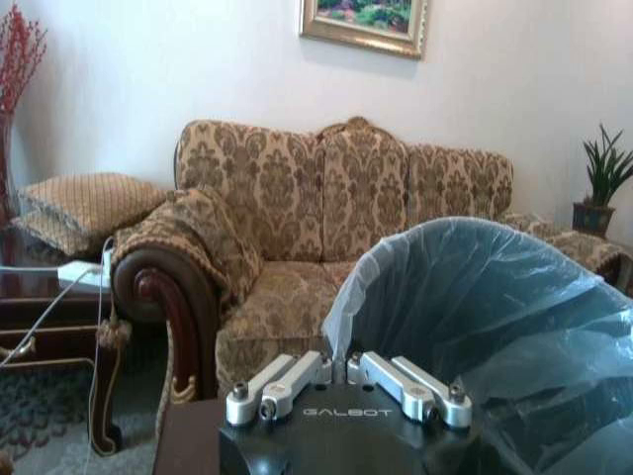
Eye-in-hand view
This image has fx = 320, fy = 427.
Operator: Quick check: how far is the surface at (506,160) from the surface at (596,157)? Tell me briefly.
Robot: approx 96.2cm
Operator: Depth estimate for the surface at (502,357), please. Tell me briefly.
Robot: About 26.6cm from the camera.
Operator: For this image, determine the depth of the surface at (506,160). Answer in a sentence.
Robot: I'd say 210.4cm.
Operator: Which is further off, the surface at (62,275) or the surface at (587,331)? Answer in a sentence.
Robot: The more distant is the surface at (62,275).
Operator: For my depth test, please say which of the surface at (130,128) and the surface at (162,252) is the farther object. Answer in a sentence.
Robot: The surface at (130,128) is more distant.
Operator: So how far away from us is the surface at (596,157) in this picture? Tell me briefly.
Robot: 245.0cm, roughly.
